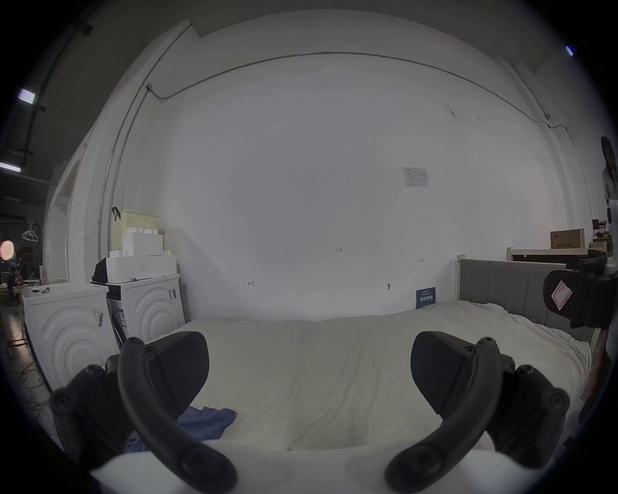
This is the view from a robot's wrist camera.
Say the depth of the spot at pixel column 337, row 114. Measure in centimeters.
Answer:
Approx. 125.5 centimeters
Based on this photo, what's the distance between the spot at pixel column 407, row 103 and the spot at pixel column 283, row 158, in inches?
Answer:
Approx. 51.2 inches
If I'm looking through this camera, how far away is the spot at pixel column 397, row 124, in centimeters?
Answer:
Approx. 121.2 centimeters
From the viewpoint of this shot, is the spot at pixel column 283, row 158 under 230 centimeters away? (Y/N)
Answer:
Y
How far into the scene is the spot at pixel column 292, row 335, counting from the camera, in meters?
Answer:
Approx. 0.926 meters
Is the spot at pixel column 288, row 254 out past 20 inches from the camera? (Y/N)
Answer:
Y
